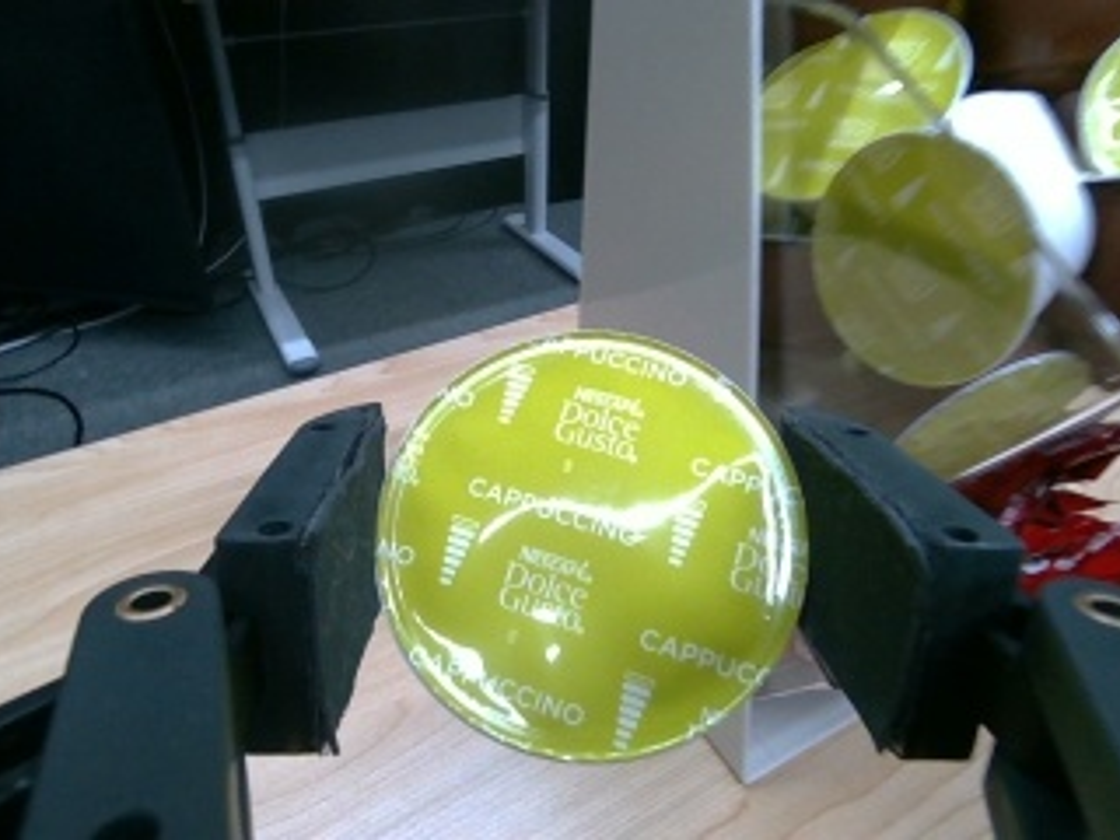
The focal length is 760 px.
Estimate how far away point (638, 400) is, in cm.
8.8
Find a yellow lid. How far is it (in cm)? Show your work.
Location: (593, 547)
Edge pixels: (379, 544), (803, 544)
Size in the image = 803 - 379 = 424 px
Real size ≈ 4.8 cm
Distance = focal length × real size / size in the image = 760 × 4.8 / 424 = 8.6 cm
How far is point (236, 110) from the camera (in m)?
1.47
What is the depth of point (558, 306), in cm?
178.2
